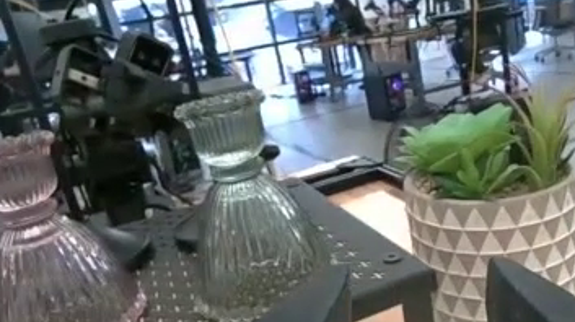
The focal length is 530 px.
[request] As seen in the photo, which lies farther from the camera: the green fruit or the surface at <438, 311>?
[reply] Not in this picture.
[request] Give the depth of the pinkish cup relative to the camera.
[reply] 24.5cm.
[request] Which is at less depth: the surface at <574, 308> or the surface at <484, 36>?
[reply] The surface at <574, 308>.
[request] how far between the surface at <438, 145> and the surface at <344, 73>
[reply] 570.0cm.
